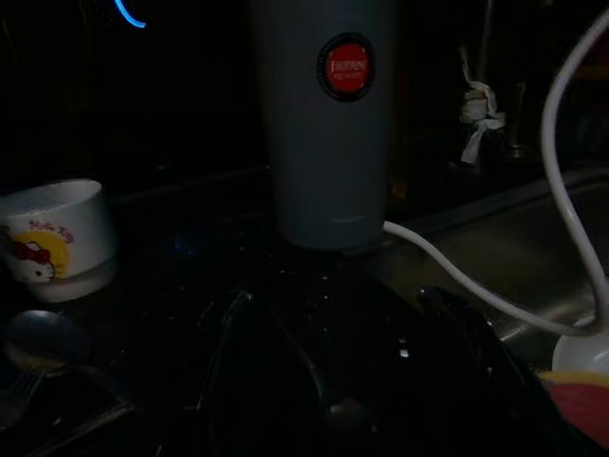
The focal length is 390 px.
camera range to the spot at <354, 202>	14.3 inches
the spot at <450, 211> depth	19.0 inches
the spot at <343, 364> vs the spot at <353, 71> nearer	the spot at <343, 364>
real distance the spot at <580, 112> to the spot at <343, 364>	23.8 inches
the spot at <38, 329> depth	10.3 inches
larger camera distance the spot at <580, 112> or the spot at <306, 360>	the spot at <580, 112>
